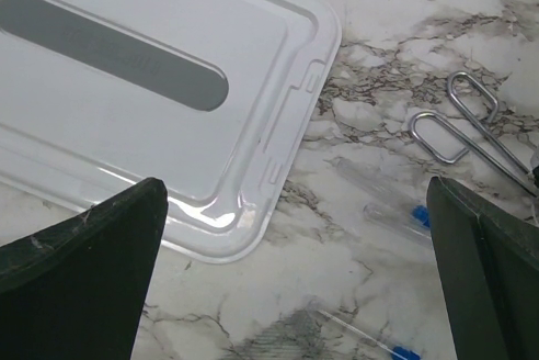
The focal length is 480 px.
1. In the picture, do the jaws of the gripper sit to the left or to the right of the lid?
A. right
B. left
A. right
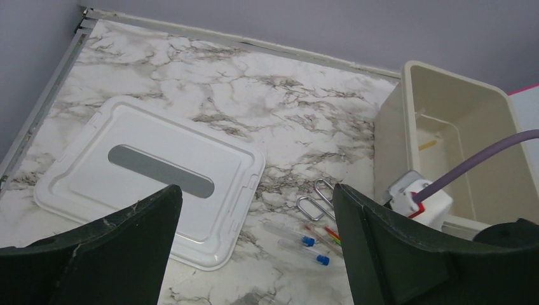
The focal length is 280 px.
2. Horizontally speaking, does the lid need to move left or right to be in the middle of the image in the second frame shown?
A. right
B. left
A. right
